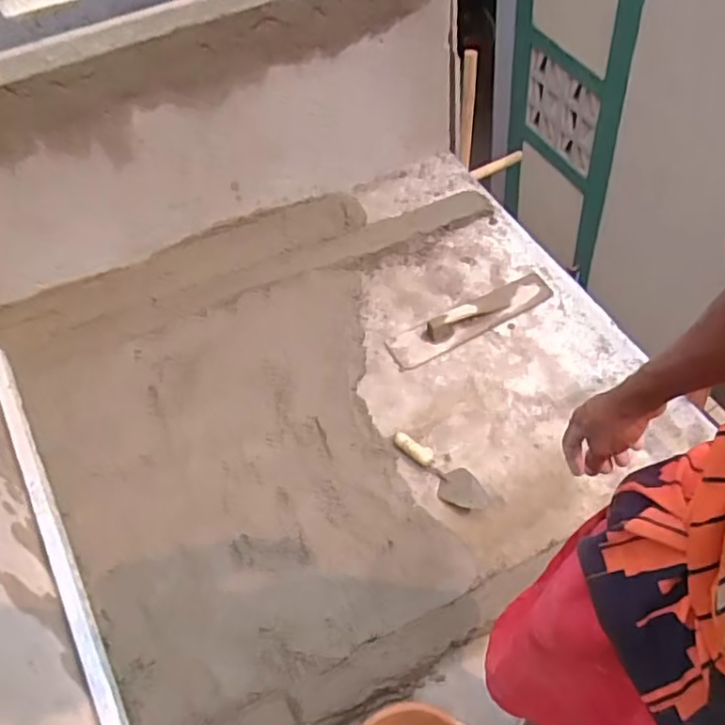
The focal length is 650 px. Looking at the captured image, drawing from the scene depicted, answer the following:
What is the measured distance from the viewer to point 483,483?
1454 mm

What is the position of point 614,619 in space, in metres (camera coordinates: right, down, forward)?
(0.201, 0.206, 0.469)

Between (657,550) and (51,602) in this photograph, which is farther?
(51,602)

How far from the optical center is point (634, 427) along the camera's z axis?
579 mm

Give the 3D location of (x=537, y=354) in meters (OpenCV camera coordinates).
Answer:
(0.477, -0.005, 1.690)

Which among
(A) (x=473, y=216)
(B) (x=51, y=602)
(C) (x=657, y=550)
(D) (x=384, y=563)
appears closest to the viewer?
(C) (x=657, y=550)

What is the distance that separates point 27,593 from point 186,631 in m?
0.270

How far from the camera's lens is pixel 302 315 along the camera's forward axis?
165.0 cm

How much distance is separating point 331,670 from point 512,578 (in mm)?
412

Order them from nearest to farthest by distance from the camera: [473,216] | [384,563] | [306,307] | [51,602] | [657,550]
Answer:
[657,550] → [51,602] → [384,563] → [306,307] → [473,216]

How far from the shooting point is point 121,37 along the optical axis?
1.971 meters

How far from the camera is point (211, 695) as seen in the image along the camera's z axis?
1.182 metres

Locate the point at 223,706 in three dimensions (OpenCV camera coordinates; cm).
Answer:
(-25.1, 65.0, 117.9)

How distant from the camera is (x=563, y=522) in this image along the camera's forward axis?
1.366 meters

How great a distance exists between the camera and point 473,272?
189.2 cm

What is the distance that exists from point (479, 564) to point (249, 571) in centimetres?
47.2

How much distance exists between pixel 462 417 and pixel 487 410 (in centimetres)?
6.6

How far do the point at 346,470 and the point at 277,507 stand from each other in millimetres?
171

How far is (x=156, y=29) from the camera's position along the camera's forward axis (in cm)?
204.6

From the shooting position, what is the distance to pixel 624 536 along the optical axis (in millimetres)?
472

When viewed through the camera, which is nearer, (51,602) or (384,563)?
(51,602)

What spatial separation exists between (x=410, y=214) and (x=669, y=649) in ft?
5.586

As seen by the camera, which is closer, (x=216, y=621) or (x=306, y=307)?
(x=216, y=621)
